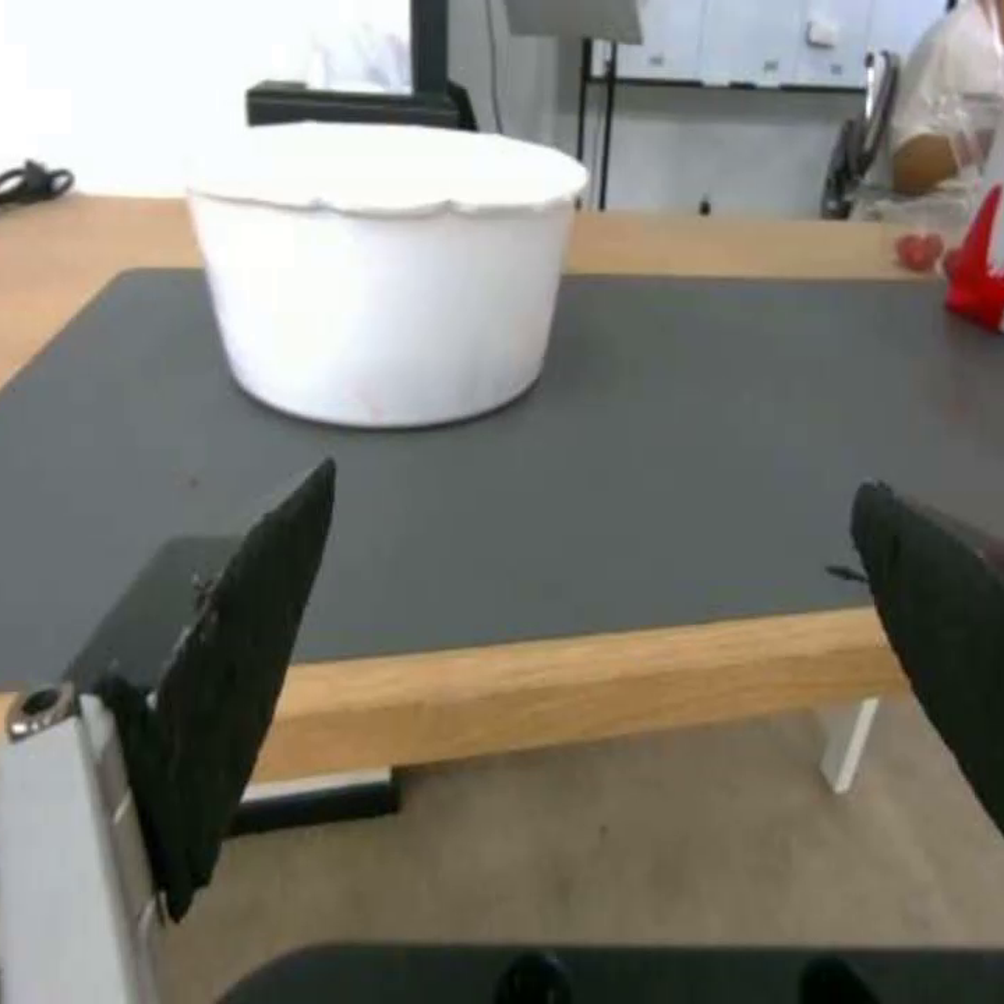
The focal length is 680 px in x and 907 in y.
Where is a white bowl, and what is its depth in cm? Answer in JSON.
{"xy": [384, 260], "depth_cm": 30.6}
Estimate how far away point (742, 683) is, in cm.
25.1
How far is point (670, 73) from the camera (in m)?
2.796
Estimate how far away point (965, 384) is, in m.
0.462
